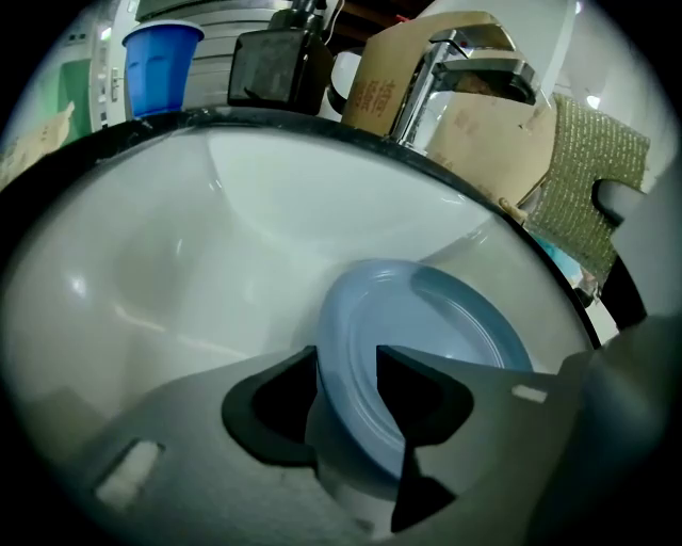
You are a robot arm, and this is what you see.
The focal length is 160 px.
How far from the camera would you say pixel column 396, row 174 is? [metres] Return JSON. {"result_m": 0.146}
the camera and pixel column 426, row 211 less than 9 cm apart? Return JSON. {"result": false}
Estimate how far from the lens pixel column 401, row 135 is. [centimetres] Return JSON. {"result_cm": 15.5}
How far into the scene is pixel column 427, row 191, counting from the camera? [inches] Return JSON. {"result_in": 6.5}
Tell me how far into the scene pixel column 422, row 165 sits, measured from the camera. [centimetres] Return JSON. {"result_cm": 13.8}
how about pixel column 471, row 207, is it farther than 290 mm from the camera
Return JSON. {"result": false}
